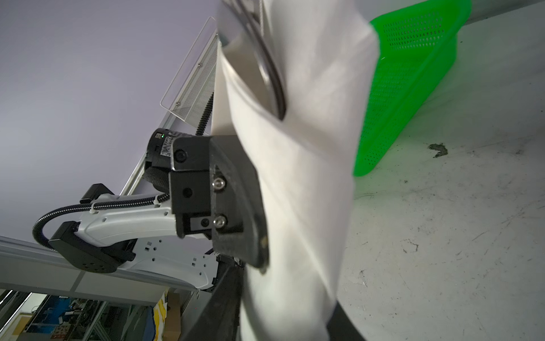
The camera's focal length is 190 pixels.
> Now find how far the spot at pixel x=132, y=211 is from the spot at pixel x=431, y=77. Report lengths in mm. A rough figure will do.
~557 mm
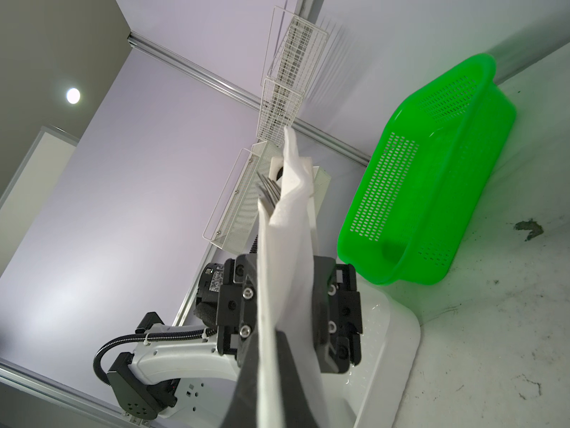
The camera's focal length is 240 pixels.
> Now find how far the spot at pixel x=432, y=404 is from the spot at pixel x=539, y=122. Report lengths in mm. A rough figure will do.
~396 mm
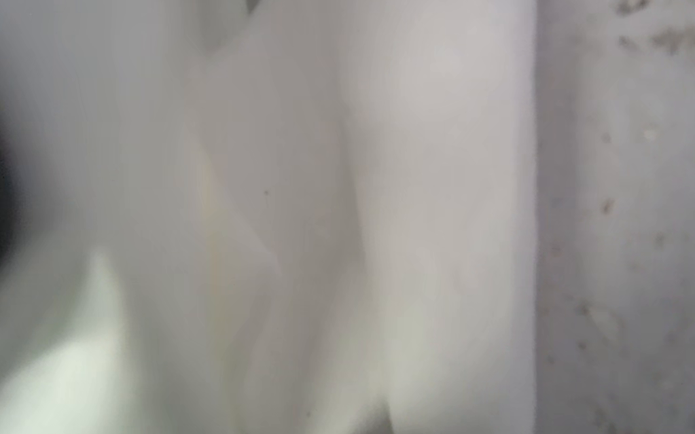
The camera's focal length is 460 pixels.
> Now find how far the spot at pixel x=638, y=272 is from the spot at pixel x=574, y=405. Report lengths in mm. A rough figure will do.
~23 mm
